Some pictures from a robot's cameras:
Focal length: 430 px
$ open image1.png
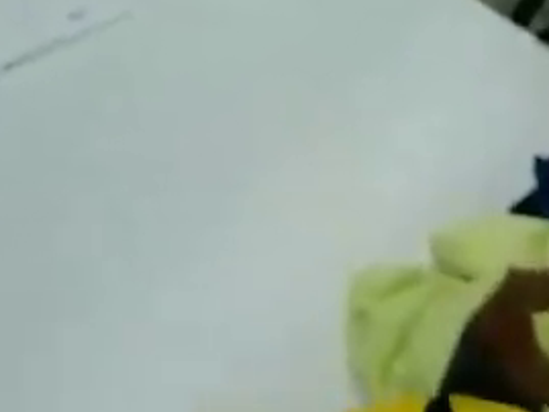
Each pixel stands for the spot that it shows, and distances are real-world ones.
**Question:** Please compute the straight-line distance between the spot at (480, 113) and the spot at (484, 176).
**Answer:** 0.079 meters

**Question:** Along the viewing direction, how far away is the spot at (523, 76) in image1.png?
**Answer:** 0.386 meters

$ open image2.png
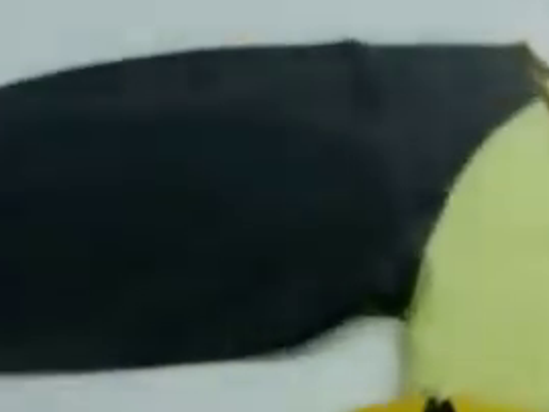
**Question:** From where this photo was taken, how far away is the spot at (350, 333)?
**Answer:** 0.145 meters

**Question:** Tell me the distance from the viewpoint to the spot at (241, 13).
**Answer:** 0.208 meters

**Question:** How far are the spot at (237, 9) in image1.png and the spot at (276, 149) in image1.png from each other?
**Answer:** 0.180 meters

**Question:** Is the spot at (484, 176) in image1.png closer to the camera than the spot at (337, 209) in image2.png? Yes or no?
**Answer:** No

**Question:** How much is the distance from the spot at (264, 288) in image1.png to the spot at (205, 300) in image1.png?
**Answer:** 0.028 meters

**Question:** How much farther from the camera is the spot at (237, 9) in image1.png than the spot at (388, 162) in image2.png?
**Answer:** 0.182 meters

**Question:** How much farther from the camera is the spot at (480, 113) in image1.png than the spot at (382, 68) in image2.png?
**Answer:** 0.109 meters

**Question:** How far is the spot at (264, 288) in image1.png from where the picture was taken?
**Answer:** 0.199 meters

